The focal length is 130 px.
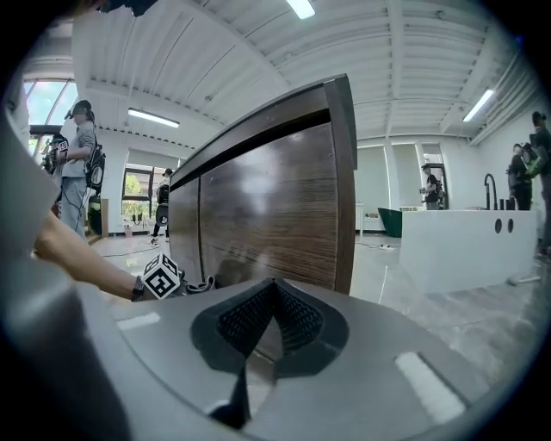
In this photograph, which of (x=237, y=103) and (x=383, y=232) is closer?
(x=237, y=103)

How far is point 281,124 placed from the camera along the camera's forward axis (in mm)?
190

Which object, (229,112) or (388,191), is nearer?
(229,112)

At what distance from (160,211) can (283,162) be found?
125.87 inches

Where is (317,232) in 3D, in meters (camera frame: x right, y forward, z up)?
(0.055, 0.164, -0.022)

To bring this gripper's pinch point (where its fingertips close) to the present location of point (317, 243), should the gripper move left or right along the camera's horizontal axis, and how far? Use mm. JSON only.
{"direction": "right", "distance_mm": 62}

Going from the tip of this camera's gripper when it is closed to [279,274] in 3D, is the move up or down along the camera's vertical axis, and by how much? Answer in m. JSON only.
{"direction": "down", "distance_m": 0.041}

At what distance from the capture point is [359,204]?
2.920 m

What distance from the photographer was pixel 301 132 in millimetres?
173

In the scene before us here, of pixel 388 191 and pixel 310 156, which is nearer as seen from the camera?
pixel 310 156

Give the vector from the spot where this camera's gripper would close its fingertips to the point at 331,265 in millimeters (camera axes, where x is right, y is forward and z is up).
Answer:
(79, 45, -11)

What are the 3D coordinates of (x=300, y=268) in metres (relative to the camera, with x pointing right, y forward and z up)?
(0.037, 0.177, -0.076)

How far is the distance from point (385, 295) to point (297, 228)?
1.055 metres

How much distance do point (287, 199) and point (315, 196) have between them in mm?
43

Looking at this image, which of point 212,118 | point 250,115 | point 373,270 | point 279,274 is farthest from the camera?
point 212,118

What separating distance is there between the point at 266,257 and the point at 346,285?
5.06 inches

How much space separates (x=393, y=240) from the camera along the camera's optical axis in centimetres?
203.2

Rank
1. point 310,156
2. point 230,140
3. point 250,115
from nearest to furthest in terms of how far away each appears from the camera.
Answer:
point 310,156 < point 250,115 < point 230,140

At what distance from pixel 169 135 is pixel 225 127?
1893 millimetres

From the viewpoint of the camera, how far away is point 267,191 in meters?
0.210

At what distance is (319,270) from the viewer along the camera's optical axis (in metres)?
0.161

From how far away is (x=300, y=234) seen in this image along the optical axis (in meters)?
0.177

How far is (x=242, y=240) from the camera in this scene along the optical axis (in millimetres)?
247

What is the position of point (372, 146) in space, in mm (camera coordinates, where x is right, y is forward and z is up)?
(2936, 3120, 2067)

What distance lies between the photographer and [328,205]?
15.5 centimetres

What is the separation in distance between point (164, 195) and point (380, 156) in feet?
18.415

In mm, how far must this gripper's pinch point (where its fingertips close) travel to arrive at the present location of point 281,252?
92
